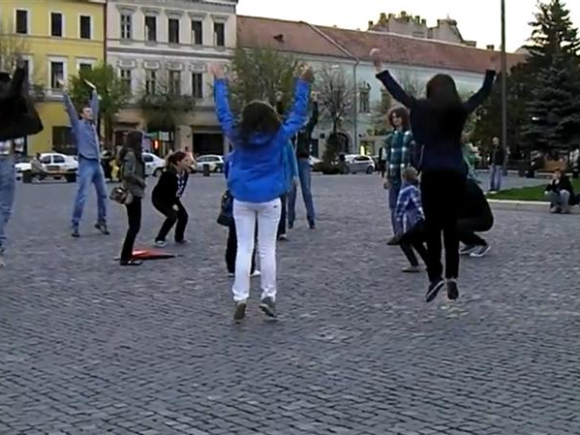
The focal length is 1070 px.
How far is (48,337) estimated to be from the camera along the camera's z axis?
7.88m

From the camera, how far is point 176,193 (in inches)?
584

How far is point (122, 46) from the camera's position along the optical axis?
7907 centimetres

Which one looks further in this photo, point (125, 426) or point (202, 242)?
point (202, 242)

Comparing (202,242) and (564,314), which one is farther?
(202,242)

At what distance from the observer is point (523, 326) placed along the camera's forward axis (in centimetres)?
816

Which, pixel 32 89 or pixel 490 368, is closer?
pixel 490 368

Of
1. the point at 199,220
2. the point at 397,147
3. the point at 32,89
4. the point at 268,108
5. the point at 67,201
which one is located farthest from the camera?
the point at 32,89

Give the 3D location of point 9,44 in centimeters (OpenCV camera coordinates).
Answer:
(-1800, -1111, 6838)

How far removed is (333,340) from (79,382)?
1.98m

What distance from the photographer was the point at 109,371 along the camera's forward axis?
6715 millimetres

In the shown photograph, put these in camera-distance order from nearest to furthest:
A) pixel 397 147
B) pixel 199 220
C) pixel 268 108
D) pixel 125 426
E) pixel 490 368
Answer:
pixel 125 426
pixel 490 368
pixel 268 108
pixel 397 147
pixel 199 220

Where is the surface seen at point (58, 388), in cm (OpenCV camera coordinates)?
(-136, 100, 625)

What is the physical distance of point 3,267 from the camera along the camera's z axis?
1177cm

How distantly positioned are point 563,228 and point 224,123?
10052mm

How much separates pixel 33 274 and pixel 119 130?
66.4m

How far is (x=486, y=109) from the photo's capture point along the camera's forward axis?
229 ft

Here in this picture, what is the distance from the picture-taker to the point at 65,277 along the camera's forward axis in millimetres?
11235

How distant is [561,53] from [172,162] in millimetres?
43652

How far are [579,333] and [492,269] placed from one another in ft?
12.5

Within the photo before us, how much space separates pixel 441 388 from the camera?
6.14 metres

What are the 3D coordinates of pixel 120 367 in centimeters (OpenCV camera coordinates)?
(-108, 96, 682)

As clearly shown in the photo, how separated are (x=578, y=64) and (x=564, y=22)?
22.8 feet
